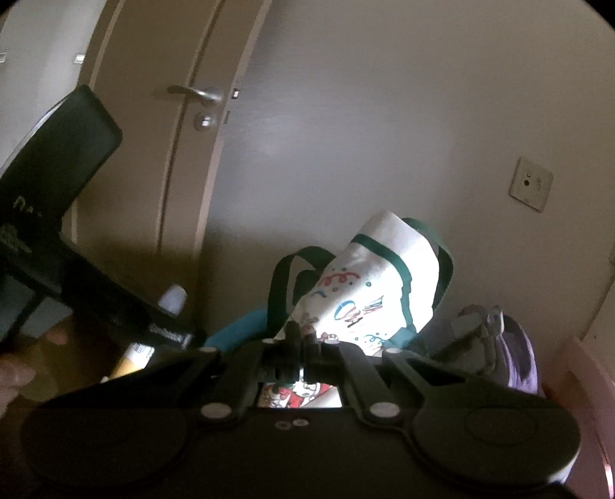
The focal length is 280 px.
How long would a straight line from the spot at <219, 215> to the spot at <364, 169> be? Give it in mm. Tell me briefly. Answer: 413 mm or so.
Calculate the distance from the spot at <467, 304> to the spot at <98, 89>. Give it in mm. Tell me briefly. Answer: I get 1241 mm.
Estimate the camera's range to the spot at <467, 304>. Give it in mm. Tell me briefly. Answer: It's about 518 mm away.
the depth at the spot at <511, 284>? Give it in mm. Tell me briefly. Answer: Maybe 464 mm.
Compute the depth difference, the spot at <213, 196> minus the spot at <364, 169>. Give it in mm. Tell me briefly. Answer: 191 mm farther.
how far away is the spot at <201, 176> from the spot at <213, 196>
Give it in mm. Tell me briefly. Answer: Looks like 115 mm.
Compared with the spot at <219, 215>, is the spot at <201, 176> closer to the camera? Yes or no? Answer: Yes.
